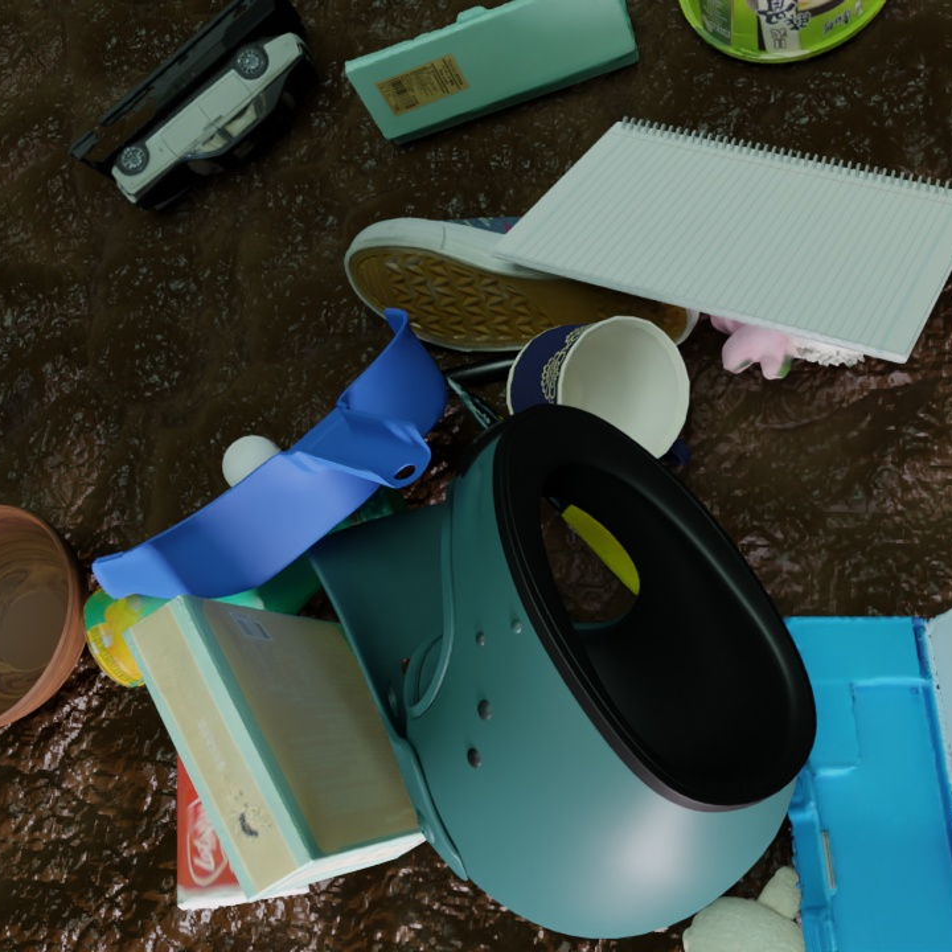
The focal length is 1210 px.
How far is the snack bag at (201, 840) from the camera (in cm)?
73.5
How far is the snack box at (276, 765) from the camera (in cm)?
64.3
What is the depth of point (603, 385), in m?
0.680
